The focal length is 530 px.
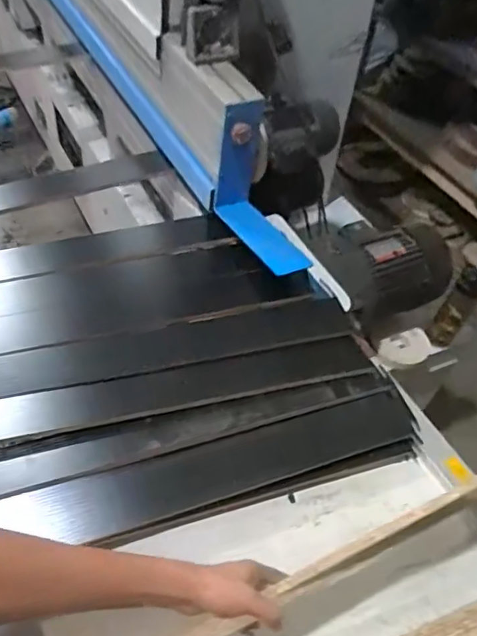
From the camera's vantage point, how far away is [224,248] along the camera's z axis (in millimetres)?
1098

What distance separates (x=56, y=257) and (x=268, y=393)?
50.0 cm

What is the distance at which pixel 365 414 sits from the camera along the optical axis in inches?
34.53

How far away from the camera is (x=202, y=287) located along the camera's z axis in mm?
1025

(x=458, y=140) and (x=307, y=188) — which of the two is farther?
(x=458, y=140)

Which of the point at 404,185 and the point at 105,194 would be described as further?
the point at 404,185

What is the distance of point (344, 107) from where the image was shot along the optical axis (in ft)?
4.837

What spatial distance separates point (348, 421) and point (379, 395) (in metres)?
0.083

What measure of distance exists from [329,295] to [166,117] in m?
0.660

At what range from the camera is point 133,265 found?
1.042 meters

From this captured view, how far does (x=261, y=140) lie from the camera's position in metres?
1.105

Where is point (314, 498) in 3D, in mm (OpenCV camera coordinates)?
(123, 296, 844)

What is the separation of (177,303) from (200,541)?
0.430 meters

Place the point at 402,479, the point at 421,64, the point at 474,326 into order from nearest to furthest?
the point at 402,479
the point at 474,326
the point at 421,64

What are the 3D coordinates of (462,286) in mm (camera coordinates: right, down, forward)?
(511, -63, 1311)

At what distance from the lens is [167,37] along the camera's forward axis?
117.8cm

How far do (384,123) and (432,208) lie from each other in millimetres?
477

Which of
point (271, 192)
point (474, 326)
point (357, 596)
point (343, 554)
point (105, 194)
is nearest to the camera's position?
point (343, 554)

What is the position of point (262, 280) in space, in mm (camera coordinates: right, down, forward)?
(42, -67, 1043)

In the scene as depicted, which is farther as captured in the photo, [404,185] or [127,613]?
[404,185]

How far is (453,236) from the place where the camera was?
8.275 ft

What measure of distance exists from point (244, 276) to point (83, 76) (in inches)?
43.85

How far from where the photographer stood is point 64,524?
2.331 ft
